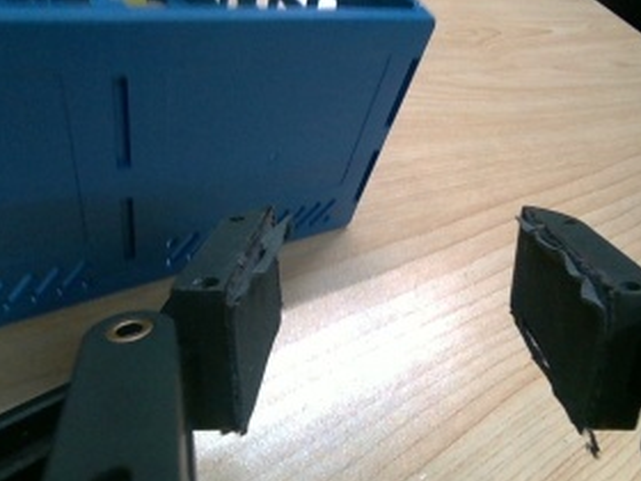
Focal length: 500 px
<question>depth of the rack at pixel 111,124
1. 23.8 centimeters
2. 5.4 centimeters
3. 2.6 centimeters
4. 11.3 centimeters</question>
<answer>4. 11.3 centimeters</answer>
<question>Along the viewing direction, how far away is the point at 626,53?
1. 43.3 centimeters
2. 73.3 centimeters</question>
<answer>1. 43.3 centimeters</answer>
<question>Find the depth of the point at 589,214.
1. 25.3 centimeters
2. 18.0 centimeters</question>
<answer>1. 25.3 centimeters</answer>
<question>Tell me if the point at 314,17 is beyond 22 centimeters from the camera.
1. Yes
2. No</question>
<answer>2. No</answer>
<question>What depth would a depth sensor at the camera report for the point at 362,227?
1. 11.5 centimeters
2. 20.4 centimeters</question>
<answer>2. 20.4 centimeters</answer>
